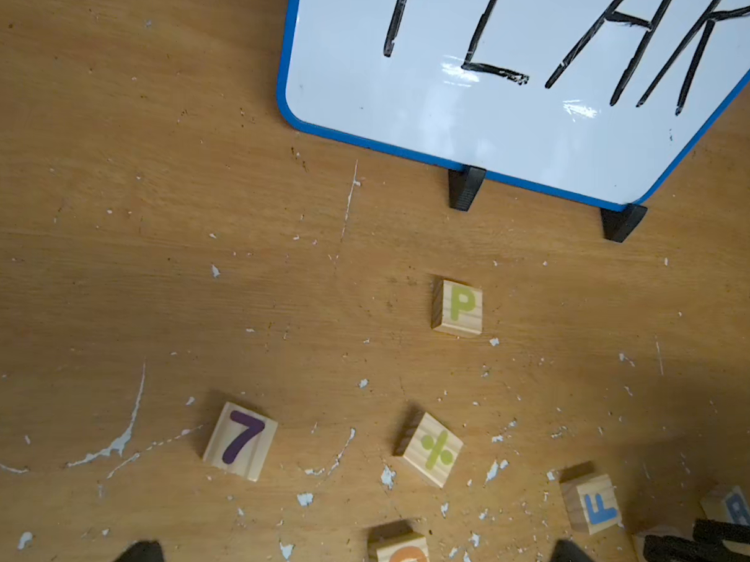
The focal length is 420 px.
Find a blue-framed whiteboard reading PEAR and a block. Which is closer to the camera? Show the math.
Blue-framed whiteboard reading PEAR: pixel (551, 67), depth ≈ 26.0 cm
Block: pixel (241, 437), depth ≈ 21.2 cm
Comparison: 21.2 < 26.0
Closer: block
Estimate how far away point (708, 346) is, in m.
0.369
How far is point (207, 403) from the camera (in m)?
0.224
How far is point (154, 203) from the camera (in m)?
0.242
